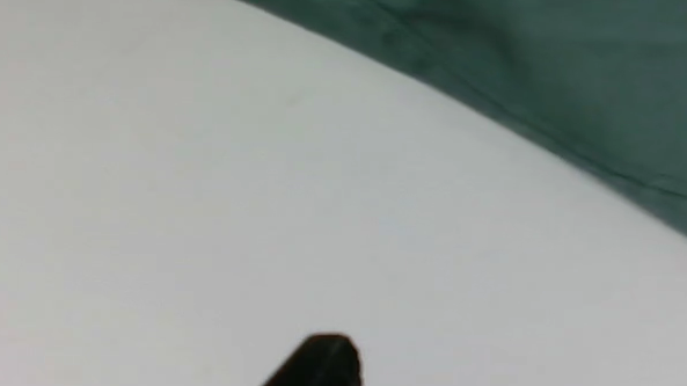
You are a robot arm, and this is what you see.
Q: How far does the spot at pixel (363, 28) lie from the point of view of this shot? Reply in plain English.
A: Somewhere near 26.4 cm.
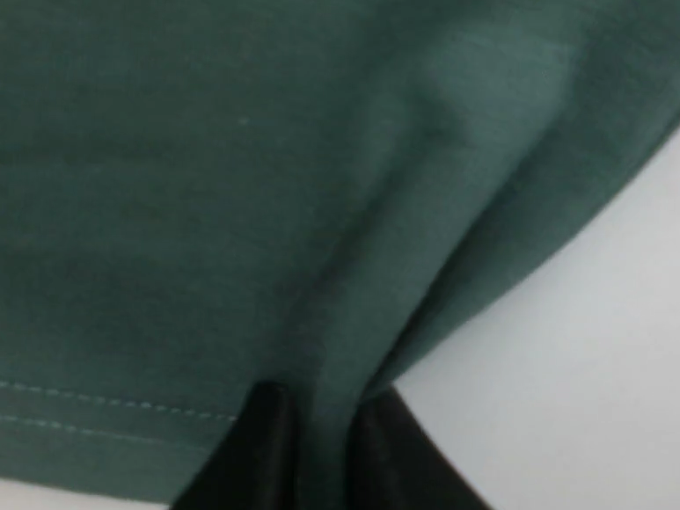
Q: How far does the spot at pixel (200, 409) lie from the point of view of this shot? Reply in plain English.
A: Somewhere near 12.4 cm.
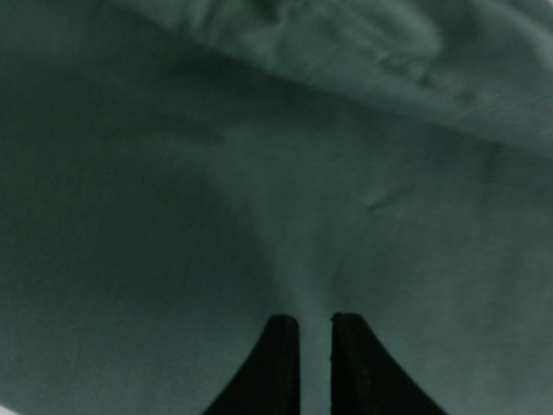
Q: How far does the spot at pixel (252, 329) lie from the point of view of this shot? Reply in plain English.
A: Somewhere near 17.5 cm.
